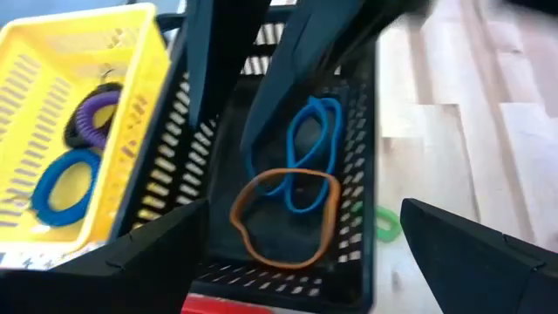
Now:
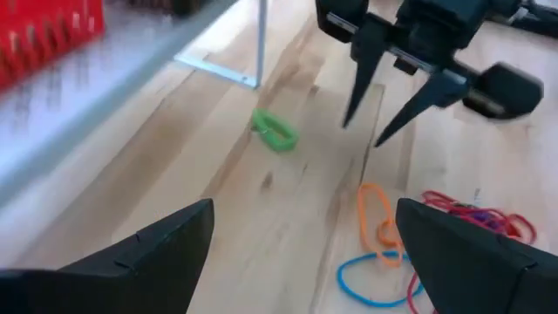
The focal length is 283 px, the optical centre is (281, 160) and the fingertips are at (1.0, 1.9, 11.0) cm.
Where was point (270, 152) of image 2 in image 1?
[383, 246]
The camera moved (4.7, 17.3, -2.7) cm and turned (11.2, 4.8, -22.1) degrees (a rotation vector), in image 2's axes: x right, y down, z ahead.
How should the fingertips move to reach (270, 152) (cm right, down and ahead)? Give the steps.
Match in image 1: (383, 246)
Lens distortion: small
Without the rotation = (383, 246) rotated by (-11.2, -4.8, 22.1) degrees = (312, 338)
Parallax in y = 338 − 152 = 186 px
Pixels from centre = 338 − 160 = 178 px
Depth = (focal length × move down − pixels from centre × move ahead) ÷ parallax = (283 × 17.3 − 178 × (-2.7)) ÷ 186 = (4895.9 − (-480.6)) ÷ 186 = 5376.5 ÷ 186 = 28.9 cm
Right of the camera = (x − centre x) × depth ÷ focal length = (270 − 281) × 28.9 ÷ 283 = -1.1 cm
Down from the camera = (y − centre y) × depth ÷ focal length = (152 − 160) × 28.9 ÷ 283 = -0.8 cm
From the fingertips = (right, down, depth) − fingertips = (-1.1, -0.8, 28.9) − (1.0, 1.9, 11.0) = (-2.1, -2.7, 17.9) cm
Would closing now pinch that exact spot? no
